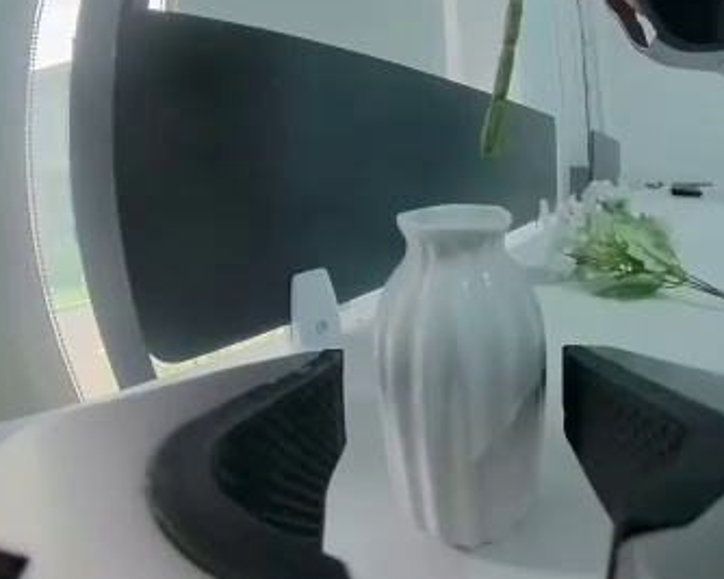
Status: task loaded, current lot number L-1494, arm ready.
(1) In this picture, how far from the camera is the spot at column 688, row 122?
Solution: 1026mm
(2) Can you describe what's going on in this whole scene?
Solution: A glossy white vase with vertical ridges stands on a white table between two dark gripper jaws. A green stem hangs above its opening, and a bunch of pale flowers with green leaves lies on the table to the right. Behind the vase is a dark panel, with a bright window at the left.
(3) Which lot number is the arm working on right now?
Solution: The current lot number is L-1494.
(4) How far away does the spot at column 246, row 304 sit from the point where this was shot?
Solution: 258mm
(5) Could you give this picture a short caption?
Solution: A gripper around a white vase
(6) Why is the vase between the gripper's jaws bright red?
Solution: It isn't red; it's white.
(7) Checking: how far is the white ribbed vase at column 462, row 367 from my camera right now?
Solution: 89mm
